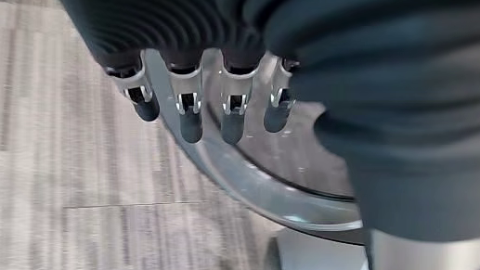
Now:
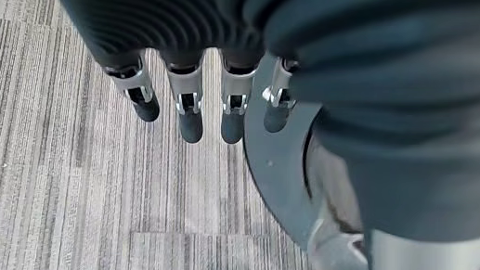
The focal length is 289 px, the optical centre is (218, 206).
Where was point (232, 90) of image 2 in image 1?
on the gripper
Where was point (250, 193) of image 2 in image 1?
[182, 165]
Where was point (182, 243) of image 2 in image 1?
[119, 215]
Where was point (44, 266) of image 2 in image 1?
out of view
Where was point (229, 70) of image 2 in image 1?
on the gripper
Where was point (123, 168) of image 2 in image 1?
[50, 149]
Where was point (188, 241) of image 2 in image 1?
[125, 213]
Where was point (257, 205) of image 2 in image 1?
[191, 175]
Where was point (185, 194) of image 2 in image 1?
[117, 170]
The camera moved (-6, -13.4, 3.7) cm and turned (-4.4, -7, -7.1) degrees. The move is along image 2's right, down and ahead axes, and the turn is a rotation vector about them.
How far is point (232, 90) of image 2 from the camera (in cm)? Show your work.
Same point in image 1: it moves with the camera, so can't triangulate
Depth by eye ≈ 15.4 cm
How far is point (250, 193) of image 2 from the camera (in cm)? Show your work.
Same point in image 1: (182, 165)
Lens distortion: small
Without the rotation = (182, 165) rotated by (4.4, 7, 7.1) degrees = (224, 140)
Parallax in y = 140 - 193 = -53 px
Pixels from centre = 140 - 206 = -66 px
Depth = (focal length * move down - pixels from centre * move ahead) / parallax = (289 * (-13.4) - (-66) * 3.7) / (-53) = (-3872.6 - (-244.2)) / (-53) = -3628.4 / (-53) = 68.5 cm
